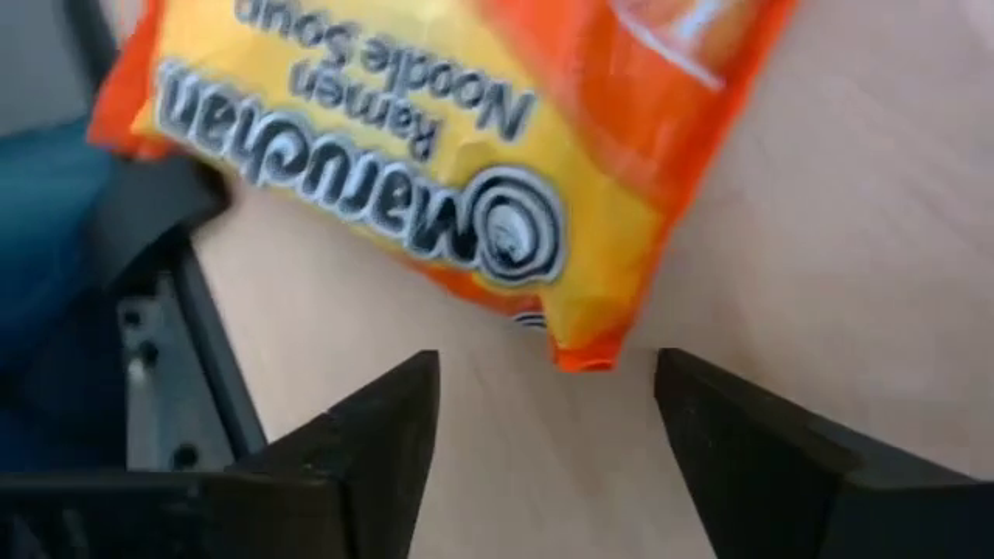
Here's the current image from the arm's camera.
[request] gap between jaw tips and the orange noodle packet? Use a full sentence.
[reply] Distance from the claw tips to the orange noodle packet is estimated at 5.1 cm.
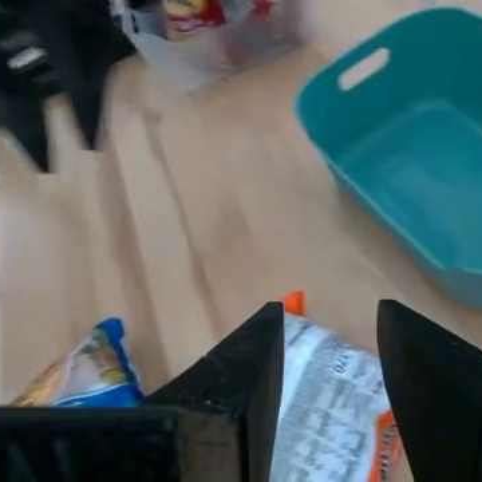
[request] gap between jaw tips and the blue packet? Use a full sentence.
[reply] Distance from the claw tips to the blue packet is estimated at 22.5 cm.
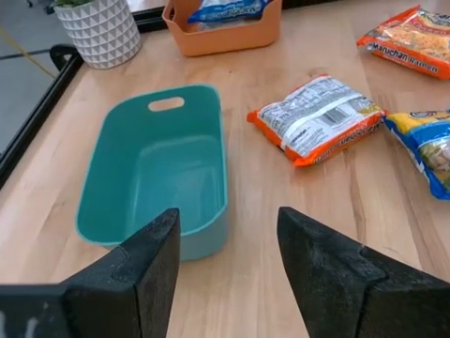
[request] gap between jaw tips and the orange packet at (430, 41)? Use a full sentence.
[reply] Distance from the claw tips to the orange packet at (430, 41) is estimated at 44.3 cm.
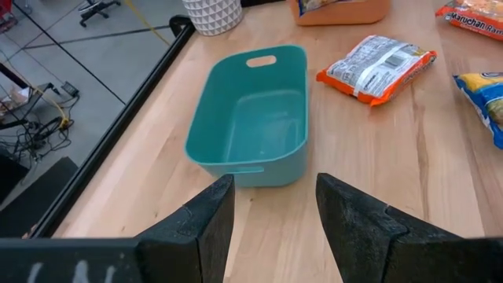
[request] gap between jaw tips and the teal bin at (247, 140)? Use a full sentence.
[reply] Distance from the claw tips to the teal bin is estimated at 28.1 cm.
